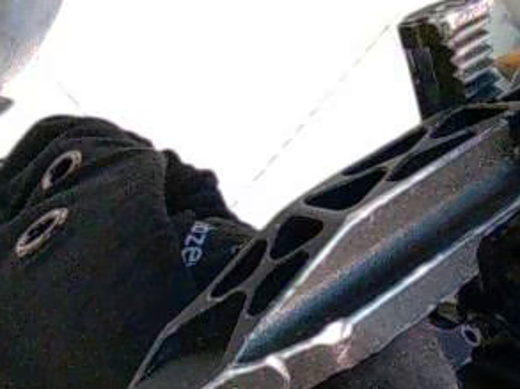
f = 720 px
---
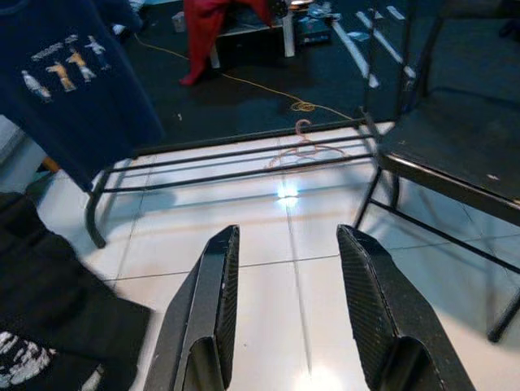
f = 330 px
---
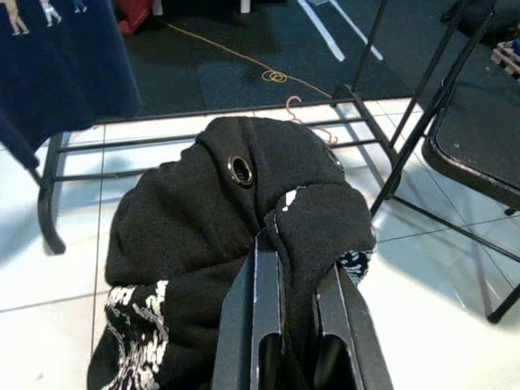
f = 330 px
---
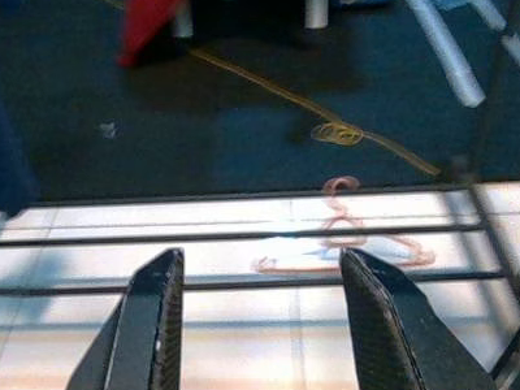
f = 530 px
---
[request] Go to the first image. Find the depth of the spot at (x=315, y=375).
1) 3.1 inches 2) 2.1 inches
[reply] 1)
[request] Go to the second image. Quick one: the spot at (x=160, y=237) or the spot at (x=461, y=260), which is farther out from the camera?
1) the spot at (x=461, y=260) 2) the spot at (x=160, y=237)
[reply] 2)
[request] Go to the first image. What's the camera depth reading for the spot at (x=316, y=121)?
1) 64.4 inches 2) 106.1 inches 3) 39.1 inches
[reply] 3)
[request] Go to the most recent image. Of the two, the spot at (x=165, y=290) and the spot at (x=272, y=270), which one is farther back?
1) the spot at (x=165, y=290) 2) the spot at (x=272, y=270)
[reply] 2)
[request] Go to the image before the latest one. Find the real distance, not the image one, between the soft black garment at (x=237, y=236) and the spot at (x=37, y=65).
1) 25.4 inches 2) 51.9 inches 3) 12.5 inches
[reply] 1)
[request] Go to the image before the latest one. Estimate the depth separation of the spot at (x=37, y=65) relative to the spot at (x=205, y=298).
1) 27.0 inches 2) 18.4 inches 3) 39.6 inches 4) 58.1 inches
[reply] 2)
